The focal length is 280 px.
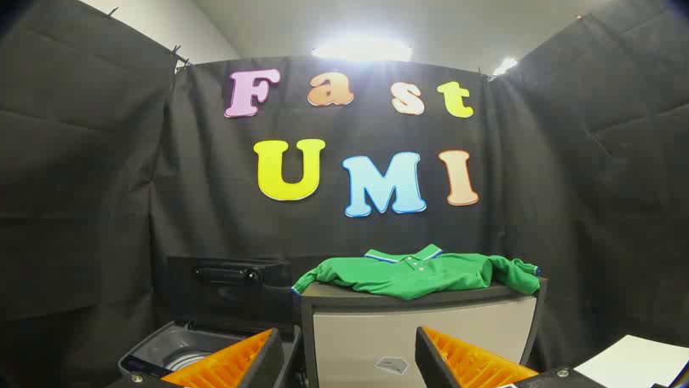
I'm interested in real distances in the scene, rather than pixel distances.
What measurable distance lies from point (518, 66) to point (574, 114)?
1.575ft

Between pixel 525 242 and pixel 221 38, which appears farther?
pixel 221 38

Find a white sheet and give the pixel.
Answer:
(632, 367)

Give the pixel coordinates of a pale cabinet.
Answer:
[415,375]

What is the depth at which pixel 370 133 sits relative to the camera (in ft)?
4.193

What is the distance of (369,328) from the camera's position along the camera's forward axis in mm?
355

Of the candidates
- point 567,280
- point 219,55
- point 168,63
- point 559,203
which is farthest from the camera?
point 219,55

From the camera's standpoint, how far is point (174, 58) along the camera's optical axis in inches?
47.82

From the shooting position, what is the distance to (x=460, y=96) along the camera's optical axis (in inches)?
51.55

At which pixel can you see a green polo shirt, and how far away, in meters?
[422, 275], 0.429 meters

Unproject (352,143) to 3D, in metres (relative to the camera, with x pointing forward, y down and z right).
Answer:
(1.272, -0.267, 0.034)

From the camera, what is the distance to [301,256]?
45.02 inches

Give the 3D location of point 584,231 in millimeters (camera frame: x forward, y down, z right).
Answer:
(713, 130, 855)

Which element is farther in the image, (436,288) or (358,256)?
(358,256)

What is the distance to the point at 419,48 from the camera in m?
2.715

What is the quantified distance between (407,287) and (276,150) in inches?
41.28

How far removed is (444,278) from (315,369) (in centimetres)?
26.0

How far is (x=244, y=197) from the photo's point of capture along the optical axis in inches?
46.27

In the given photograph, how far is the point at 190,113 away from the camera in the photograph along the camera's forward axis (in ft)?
3.894

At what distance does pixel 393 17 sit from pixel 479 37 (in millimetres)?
996

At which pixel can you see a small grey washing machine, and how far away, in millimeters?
(176,354), 507 millimeters
